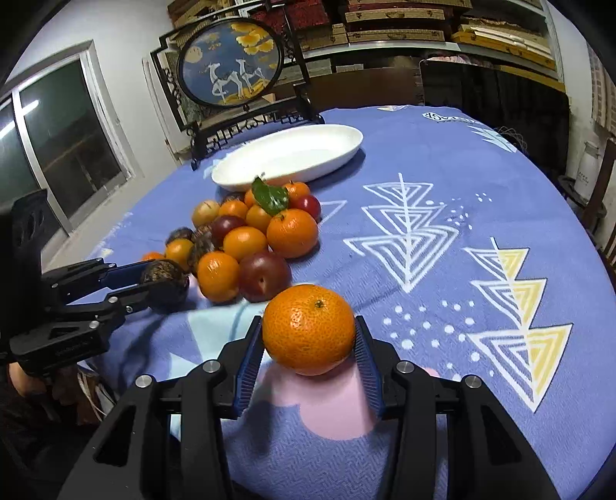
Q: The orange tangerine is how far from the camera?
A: 3.8 inches
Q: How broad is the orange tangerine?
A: 1.7 inches
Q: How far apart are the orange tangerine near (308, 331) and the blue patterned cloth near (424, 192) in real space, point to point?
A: 8.7 inches
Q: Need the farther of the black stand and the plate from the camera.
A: the black stand
